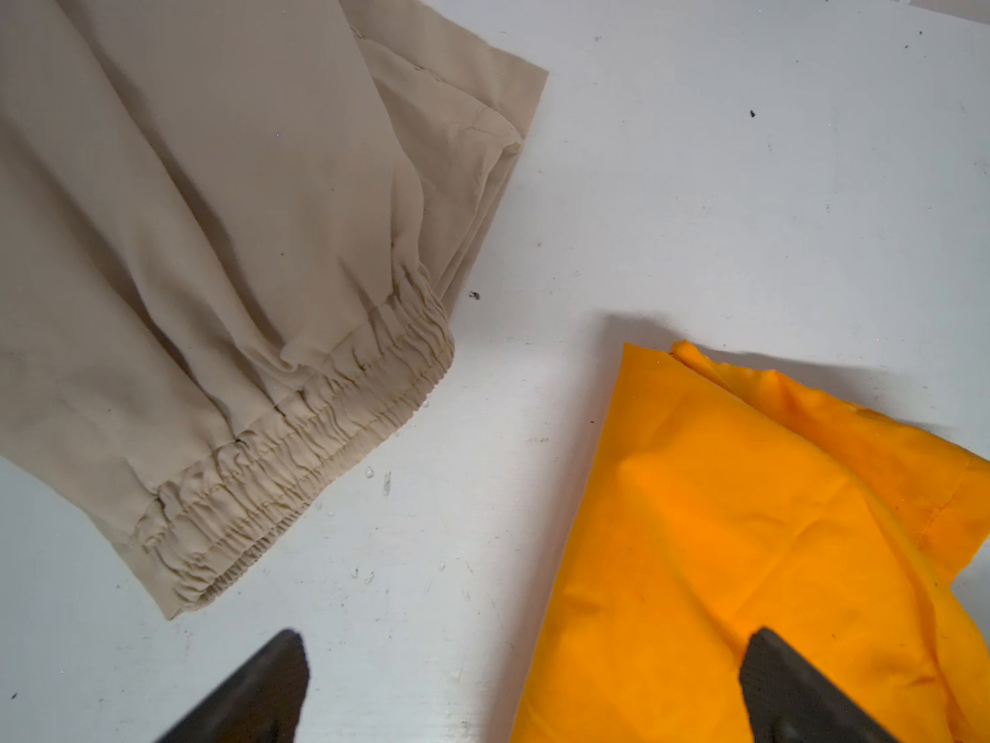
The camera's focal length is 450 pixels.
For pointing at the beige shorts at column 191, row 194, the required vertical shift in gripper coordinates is up.
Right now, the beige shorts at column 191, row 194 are 8 inches from the gripper tips.
